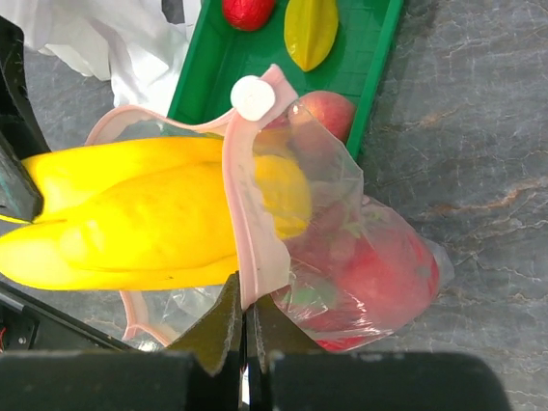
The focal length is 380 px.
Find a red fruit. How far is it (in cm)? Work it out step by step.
Position in the image: (247, 14)
Opposite edges: (225, 15), (269, 15)
Span in pixels = 269 - 225 = 44 px
True span ≈ 5.7 cm
Distance from the camera = focal length · true span / span in pixels = 380 · 5.7 / 44 = 49.2 cm
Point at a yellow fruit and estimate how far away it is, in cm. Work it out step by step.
Position in the image: (312, 19)
Opposite edges: (284, 35), (336, 35)
Span in pixels = 336 - 284 = 52 px
True span ≈ 6.0 cm
Distance from the camera = focal length · true span / span in pixels = 380 · 6.0 / 52 = 43.8 cm
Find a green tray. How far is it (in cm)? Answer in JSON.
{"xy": [226, 53], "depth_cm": 52.2}
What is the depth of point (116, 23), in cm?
42.3
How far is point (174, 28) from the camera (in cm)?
49.2
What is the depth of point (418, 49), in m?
0.422
